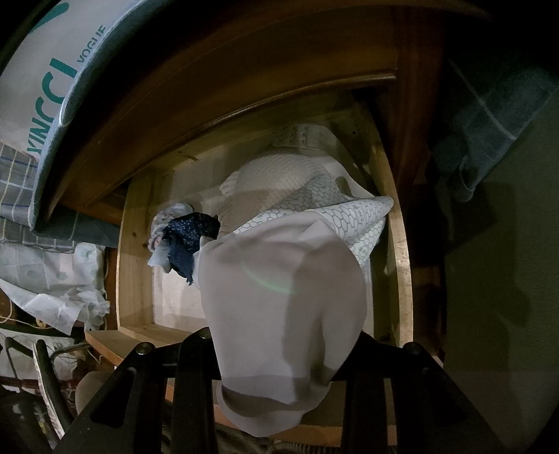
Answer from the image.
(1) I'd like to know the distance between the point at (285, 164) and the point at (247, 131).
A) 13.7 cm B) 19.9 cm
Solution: A) 13.7 cm
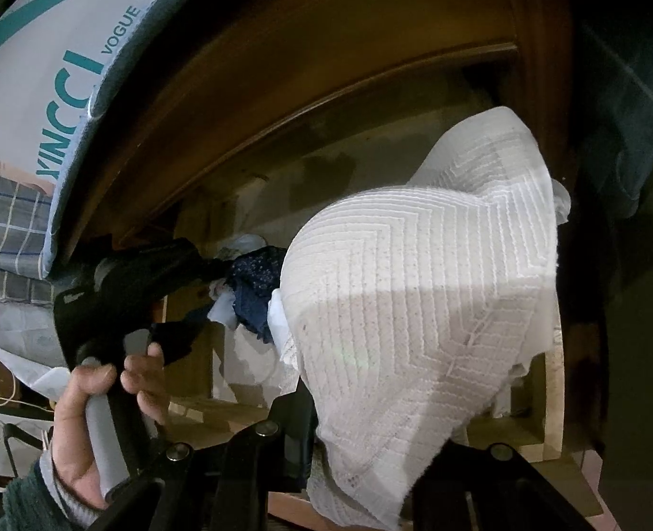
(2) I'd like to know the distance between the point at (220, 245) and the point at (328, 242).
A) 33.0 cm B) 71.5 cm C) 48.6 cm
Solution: A) 33.0 cm
